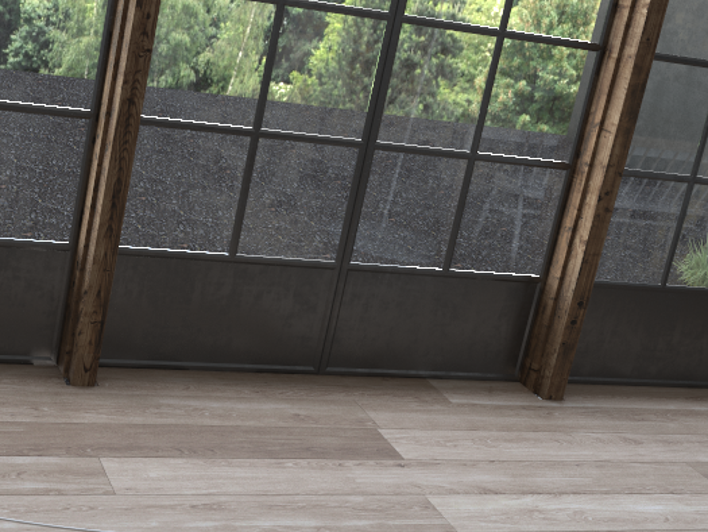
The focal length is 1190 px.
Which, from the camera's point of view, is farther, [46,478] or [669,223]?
[669,223]

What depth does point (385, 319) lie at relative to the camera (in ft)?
14.1

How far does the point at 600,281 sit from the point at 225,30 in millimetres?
1807

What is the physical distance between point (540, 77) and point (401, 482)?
4.94ft

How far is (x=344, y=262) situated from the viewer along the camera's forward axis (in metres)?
4.14

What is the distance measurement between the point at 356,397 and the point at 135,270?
0.89 m

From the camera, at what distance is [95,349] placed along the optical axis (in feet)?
12.1

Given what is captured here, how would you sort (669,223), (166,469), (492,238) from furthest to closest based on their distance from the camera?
(669,223) → (492,238) → (166,469)

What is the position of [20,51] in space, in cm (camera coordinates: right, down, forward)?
(-99, -63, 342)

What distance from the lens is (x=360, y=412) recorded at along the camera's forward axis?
13.2 feet

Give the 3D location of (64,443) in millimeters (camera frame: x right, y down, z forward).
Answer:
(-814, 503, 3345)

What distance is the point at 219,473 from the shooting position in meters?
3.40

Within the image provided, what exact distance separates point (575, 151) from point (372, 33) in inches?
37.0

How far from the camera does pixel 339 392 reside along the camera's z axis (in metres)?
4.15

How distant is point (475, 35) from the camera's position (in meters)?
4.05

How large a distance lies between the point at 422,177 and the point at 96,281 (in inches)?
47.6

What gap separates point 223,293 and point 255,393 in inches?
13.6

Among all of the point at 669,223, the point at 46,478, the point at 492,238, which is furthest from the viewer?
the point at 669,223

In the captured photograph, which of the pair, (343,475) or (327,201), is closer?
(343,475)

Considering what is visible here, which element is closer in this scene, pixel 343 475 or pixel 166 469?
pixel 166 469

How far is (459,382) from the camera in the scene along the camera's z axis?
4.50 metres

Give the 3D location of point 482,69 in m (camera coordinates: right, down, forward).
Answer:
(0.43, -0.67, 4.11)

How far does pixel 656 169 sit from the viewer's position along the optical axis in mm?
4567
